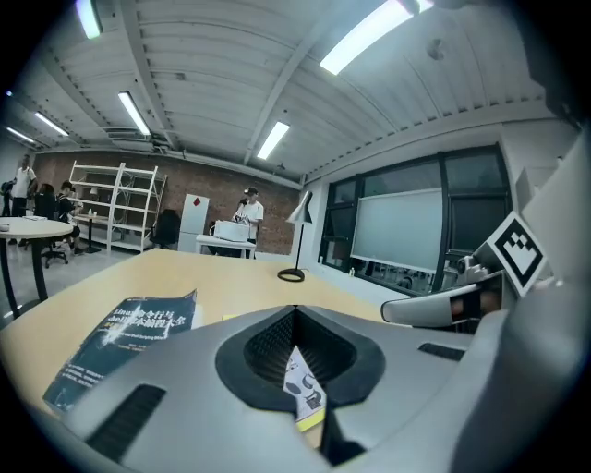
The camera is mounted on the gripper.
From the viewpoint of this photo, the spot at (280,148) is 110.3 inches away.
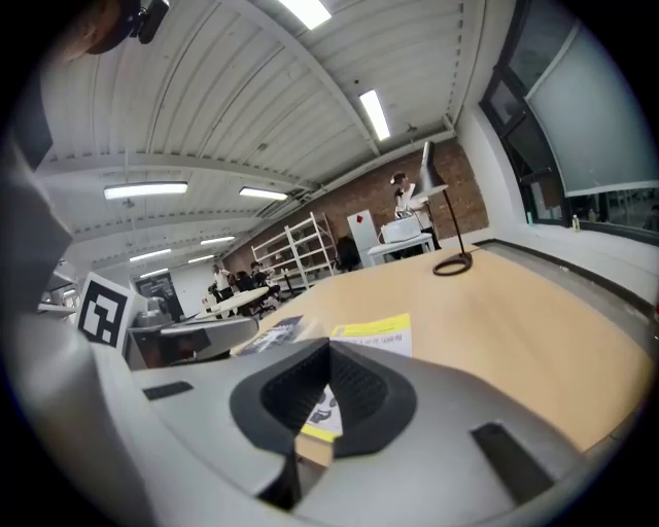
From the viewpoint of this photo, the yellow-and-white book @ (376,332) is 12.6 inches away.
